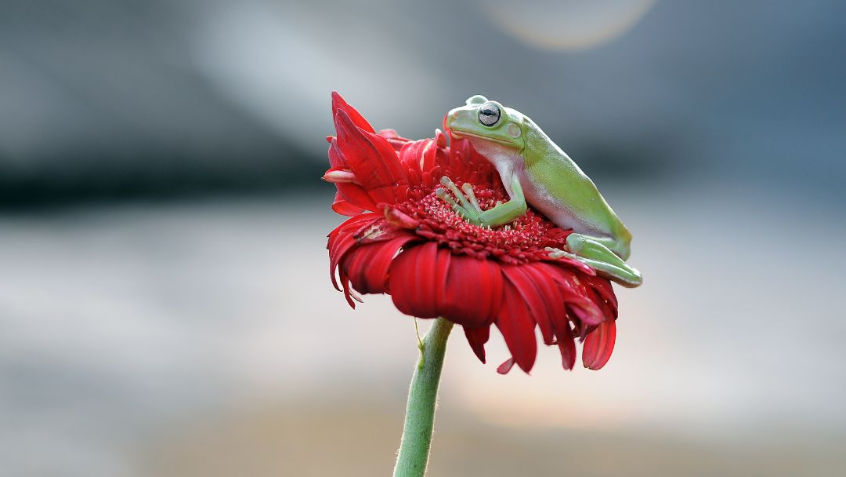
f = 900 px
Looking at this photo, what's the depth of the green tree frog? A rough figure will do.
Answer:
Approximately 0.23 m.
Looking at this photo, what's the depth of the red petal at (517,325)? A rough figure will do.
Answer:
Approximately 0.19 m.
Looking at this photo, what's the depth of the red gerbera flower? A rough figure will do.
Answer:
Approximately 0.20 m.
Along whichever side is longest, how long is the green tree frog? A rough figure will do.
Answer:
Approximately 0.07 m.
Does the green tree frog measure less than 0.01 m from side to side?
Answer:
No.
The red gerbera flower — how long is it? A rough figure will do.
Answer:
Approximately 0.08 m.
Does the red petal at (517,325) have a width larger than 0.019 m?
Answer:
No.
